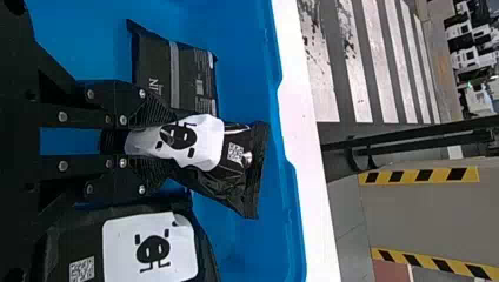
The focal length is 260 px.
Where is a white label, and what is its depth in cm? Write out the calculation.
Location: (147, 240)
Opposite edges: (104, 249), (194, 245)
Span in pixels = sqrt((194 - 104)^2 + (249 - 245)^2) = 90 px
Real span: about 6.5 cm
Depth = focal length * real span / span in pixels = 260 * 6.5 / 90 = 18.8 cm
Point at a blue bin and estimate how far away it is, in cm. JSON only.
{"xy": [224, 26], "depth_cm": 27.7}
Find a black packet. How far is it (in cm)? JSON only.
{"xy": [172, 66], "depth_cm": 24.1}
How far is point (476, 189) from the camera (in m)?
1.597
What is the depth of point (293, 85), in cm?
40.4
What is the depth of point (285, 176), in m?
0.248
